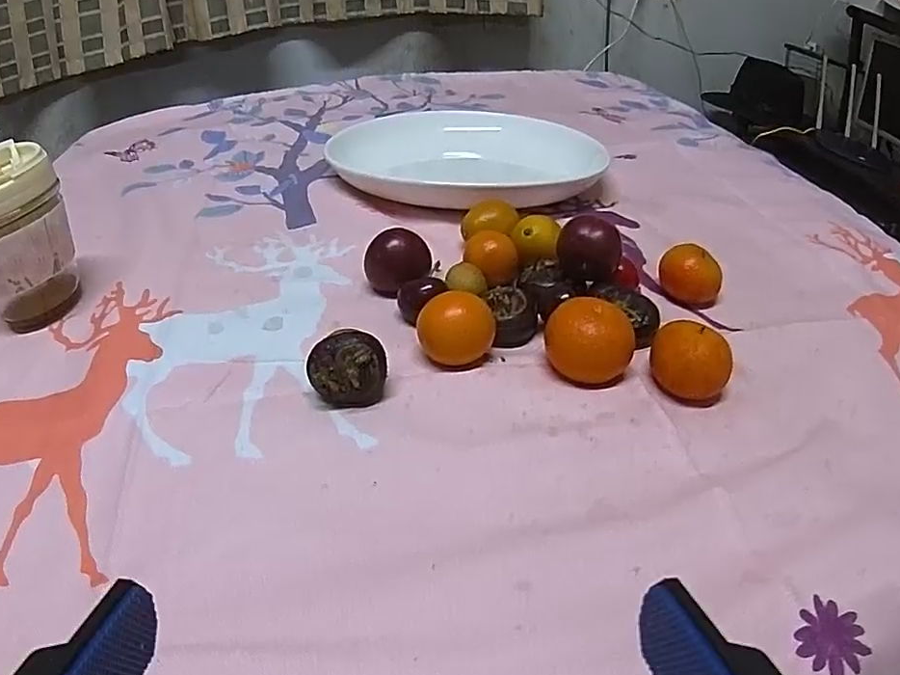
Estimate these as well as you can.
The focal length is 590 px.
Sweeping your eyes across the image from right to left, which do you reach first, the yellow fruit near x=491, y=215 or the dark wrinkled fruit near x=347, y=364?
the yellow fruit

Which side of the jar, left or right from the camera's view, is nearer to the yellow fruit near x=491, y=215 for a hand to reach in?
right

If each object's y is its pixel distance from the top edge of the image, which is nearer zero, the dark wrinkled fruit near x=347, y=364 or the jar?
the jar

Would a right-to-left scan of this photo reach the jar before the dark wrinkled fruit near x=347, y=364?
no

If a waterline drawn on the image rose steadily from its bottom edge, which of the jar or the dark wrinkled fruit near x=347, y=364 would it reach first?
the dark wrinkled fruit

